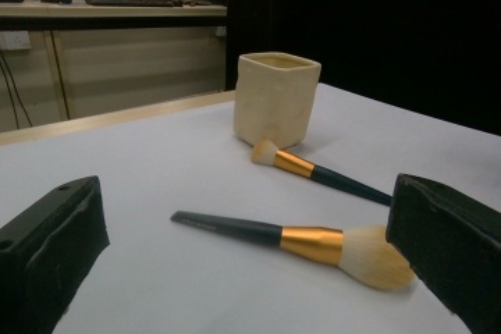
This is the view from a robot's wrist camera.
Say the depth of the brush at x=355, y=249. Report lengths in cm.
about 21.8 centimetres

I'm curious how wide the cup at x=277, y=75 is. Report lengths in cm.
about 9.8 centimetres

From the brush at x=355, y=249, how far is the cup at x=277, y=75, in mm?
about 202 millimetres

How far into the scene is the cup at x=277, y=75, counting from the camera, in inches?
about 13.2 inches

